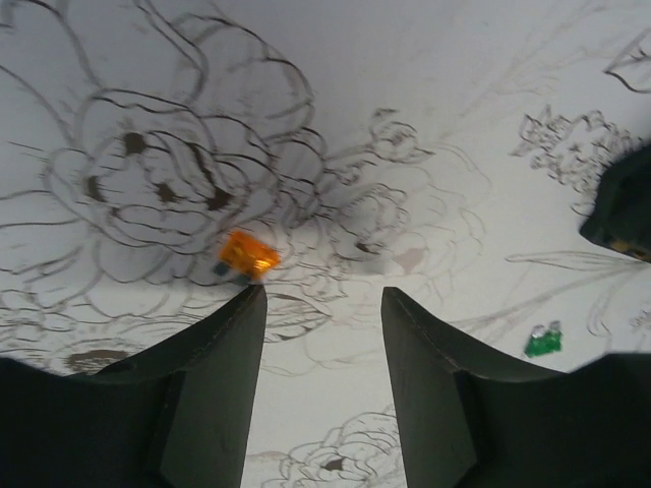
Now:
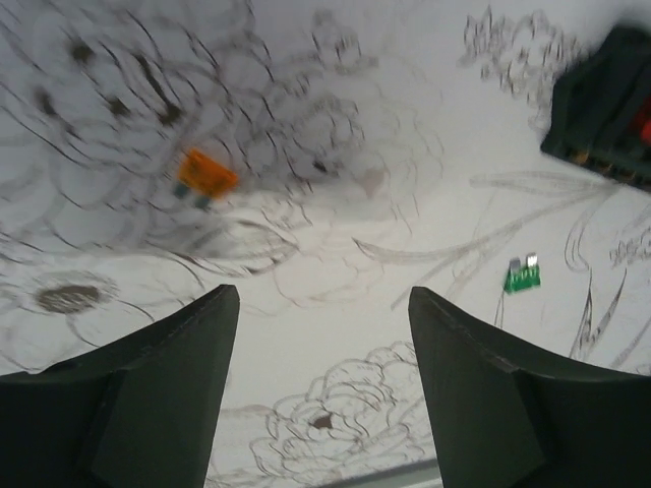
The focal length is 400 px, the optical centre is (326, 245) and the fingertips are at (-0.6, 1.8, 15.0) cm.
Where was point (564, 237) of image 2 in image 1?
[589, 306]
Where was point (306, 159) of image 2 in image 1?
[349, 240]
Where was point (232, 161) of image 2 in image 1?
[275, 242]
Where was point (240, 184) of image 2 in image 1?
[281, 263]
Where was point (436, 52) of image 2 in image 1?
[490, 145]
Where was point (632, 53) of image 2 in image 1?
out of view
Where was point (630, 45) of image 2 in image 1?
out of view
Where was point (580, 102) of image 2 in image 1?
[628, 194]
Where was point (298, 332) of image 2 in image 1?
[321, 390]
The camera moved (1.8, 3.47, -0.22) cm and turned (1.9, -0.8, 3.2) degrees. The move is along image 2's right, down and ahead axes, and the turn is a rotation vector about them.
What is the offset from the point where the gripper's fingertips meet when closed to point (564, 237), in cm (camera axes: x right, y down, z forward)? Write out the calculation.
Match in image 1: (589, 306)
Lens distortion: small
Without the rotation = (589, 306) rotated by (-1.9, 0.8, -3.2) degrees = (602, 305)
Disparity in y = 305 - 237 = 68 px
Pixels from centre = 305 - 245 = 60 px
Depth = (focal length * move down - pixels from centre * move ahead) / disparity = (400 * 3.47 - 60 * (-0.22)) / 68 = (1388 - (-13.2)) / 68 = 1401.2 / 68 = 20.6 cm
Right of the camera = (x - centre x) * depth / focal length = (564 - 326) * 20.6 / 400 = 12.3 cm
Down from the camera = (y - centre y) * depth / focal length = (237 - 245) * 20.6 / 400 = -0.4 cm
From the fingertips = (right, down, depth) - fingertips = (12.3, -0.4, 20.6) - (-0.6, 1.8, 15.0) = (12.9, -2.2, 5.6) cm
Between the fingers? no
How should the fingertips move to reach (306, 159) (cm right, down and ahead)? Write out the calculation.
Match in image 1: (349, 240)
Lens distortion: small
Without the rotation = (349, 240) rotated by (-1.9, 0.8, -3.2) degrees = (355, 252)
Disparity in y = 252 - 159 = 93 px
Pixels from centre = 252 - 245 = 7 px
Depth = (focal length * move down - pixels from centre * move ahead) / disparity = (400 * 3.47 - 7 * (-0.22)) / 93 = (1388 - (-1.54)) / 93 = 1389.54 / 93 = 14.9 cm
Right of the camera = (x - centre x) * depth / focal length = (306 - 326) * 14.9 / 400 = -0.7 cm
Down from the camera = (y - centre y) * depth / focal length = (159 - 245) * 14.9 / 400 = -3.2 cm
From the fingertips = (right, down, depth) - fingertips = (-0.7, -3.2, 14.9) - (-0.6, 1.8, 15.0) = (-0.1, -5.0, -0.1) cm
Between the fingers? no
